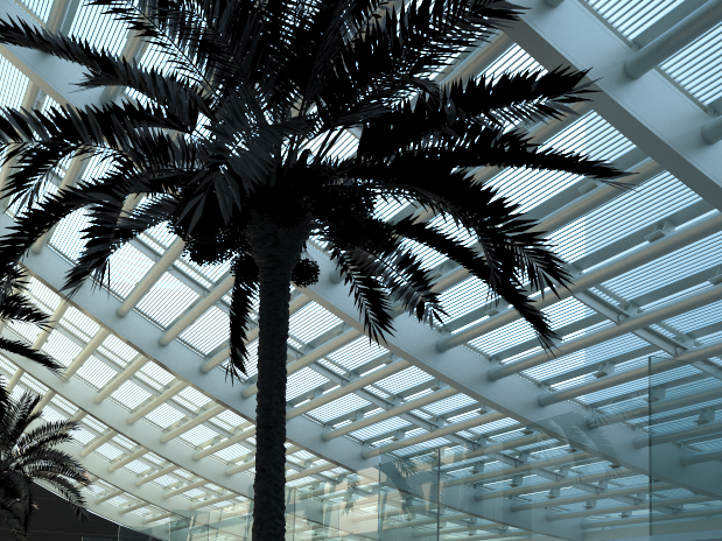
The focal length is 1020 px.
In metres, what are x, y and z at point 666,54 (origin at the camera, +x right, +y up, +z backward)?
(2.51, 1.72, -9.29)

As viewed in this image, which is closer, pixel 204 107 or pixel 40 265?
pixel 204 107

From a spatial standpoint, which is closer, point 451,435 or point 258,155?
point 258,155

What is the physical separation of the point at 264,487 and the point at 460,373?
8053 mm

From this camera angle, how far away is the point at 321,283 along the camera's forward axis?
14.7 meters

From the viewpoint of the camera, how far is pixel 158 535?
14567mm

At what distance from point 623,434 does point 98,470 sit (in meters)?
26.7

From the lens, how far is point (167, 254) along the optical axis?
54.2ft

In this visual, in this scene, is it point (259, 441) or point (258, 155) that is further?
point (259, 441)

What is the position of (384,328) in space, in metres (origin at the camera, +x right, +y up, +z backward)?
(0.23, -0.57, -10.27)

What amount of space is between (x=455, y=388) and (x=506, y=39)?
669 centimetres

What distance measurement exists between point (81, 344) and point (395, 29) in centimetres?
1554

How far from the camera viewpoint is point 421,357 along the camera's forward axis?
15077 millimetres

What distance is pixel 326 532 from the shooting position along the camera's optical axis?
9.30m

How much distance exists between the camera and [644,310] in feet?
43.4

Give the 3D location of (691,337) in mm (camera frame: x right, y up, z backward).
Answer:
(4205, -881, -13456)

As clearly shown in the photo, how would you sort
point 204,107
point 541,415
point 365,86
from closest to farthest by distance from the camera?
point 365,86 → point 204,107 → point 541,415

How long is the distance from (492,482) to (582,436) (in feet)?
3.21

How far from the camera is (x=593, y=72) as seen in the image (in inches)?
372

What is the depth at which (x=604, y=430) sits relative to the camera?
607 cm

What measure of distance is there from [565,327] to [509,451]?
7.57m

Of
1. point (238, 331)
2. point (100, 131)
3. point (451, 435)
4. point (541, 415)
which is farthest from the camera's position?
point (451, 435)

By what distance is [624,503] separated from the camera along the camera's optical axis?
578cm
